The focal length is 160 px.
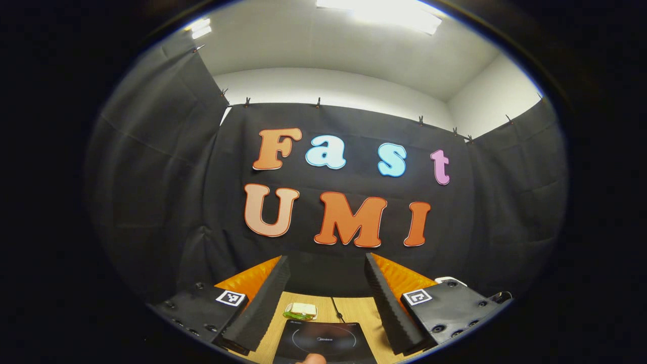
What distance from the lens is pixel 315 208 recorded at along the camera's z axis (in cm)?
79.6

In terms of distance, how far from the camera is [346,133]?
0.985 m

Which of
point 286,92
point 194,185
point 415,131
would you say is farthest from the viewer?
point 286,92

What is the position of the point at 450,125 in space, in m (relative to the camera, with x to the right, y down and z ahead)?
(2.540, -1.326, 2.273)

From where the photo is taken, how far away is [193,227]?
63.4 centimetres

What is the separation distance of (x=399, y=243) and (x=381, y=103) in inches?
102.45

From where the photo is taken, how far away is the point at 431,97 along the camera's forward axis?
2.403m

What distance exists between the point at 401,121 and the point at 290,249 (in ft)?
4.068

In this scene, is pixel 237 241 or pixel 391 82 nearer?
pixel 237 241

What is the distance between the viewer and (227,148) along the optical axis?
0.910m

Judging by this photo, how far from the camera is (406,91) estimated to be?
7.968 feet

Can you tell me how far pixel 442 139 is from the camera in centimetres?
98.4

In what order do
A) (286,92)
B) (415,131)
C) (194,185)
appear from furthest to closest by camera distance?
(286,92)
(415,131)
(194,185)

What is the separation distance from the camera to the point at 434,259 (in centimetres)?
71.3

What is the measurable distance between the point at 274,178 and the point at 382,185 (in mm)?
591

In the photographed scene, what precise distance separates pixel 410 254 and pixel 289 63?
13.313 ft

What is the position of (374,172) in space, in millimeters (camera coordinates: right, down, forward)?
(287, -73, 868)

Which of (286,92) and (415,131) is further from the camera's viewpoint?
(286,92)

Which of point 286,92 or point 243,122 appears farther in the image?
point 286,92

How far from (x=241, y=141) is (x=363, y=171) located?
0.814 metres

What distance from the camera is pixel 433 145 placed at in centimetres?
95.6

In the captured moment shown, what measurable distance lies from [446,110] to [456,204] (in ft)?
9.952

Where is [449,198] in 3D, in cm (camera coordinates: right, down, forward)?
(81.3, 10.8, 80.6)
